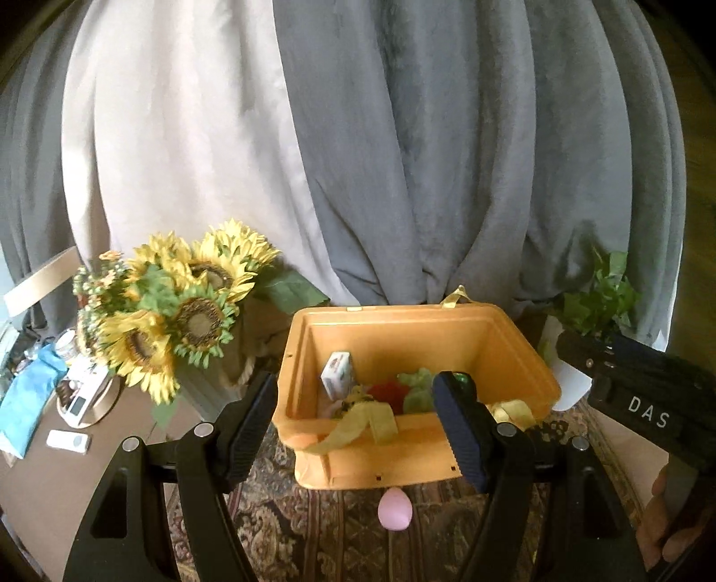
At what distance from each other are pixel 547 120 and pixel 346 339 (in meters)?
0.469

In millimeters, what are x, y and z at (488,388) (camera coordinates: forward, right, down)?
(364, 201, 127)

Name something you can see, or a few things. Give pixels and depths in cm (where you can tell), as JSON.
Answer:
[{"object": "blue pouch", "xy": [27, 399]}, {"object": "small white carton", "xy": [338, 374], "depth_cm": 34.6}, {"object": "patterned rug", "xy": [340, 537], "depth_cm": 22.2}, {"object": "small white remote", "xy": [70, 441]}, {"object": "yellow ribbon", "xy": [358, 425], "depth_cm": 20.5}, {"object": "brown tabletop", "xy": [40, 484]}]

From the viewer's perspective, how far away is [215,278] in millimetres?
281

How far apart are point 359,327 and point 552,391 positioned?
0.256 metres

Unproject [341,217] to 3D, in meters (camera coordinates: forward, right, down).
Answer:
(0.420, -0.021, -0.136)

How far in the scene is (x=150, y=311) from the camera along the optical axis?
0.188m

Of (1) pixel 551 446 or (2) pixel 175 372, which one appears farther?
(2) pixel 175 372

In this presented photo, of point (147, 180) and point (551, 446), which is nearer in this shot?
point (551, 446)

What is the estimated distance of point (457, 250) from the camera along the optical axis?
1.304ft

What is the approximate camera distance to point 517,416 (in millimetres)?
202

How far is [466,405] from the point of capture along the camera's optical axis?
0.085m

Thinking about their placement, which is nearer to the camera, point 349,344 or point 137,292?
point 137,292

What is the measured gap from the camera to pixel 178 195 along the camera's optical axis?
0.331m

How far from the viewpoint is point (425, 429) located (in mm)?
212

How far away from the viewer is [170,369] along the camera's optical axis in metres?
0.193

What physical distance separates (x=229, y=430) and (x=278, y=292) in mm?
293

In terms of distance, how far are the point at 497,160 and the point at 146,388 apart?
478 millimetres
